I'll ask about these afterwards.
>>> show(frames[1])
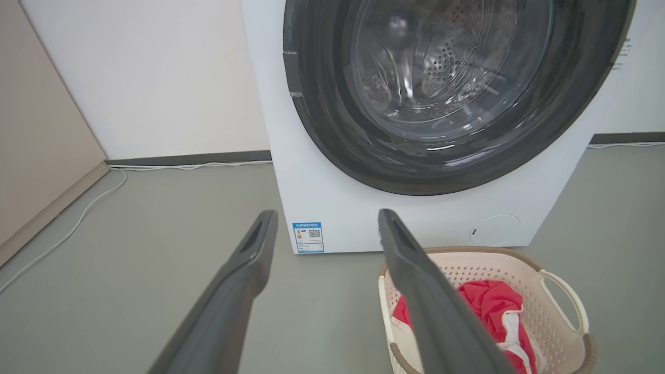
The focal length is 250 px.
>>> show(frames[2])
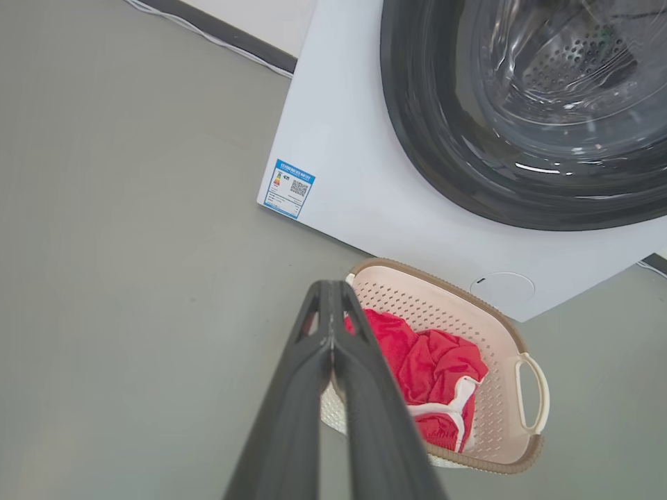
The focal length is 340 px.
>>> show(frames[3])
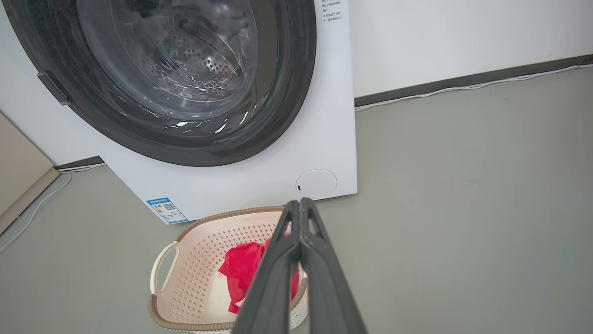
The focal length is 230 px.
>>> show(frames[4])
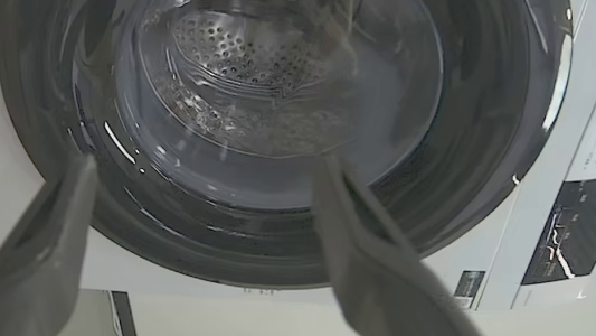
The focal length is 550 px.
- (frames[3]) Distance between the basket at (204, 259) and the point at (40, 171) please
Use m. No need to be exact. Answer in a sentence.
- I get 1.45 m.
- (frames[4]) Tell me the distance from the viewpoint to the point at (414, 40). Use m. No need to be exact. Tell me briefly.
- 0.51 m from the camera.
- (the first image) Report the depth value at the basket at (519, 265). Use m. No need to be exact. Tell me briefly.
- About 0.49 m from the camera.
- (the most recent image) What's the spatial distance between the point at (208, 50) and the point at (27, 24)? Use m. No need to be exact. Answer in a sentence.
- It comes to 0.17 m.
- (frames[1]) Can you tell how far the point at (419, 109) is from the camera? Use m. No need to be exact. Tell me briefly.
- Depth: 0.47 m.
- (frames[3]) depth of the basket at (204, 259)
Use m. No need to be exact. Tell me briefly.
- About 0.57 m.
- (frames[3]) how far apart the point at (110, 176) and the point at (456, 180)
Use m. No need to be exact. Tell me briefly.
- approx 1.54 m
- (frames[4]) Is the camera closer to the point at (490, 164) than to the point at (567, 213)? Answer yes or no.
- yes
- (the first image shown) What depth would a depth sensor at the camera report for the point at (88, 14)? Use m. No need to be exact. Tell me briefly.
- About 0.89 m from the camera.
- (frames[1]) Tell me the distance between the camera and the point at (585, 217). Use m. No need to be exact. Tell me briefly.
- Roughly 0.77 m.
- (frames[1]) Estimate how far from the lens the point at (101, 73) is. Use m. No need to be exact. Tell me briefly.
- Close to 1.02 m.
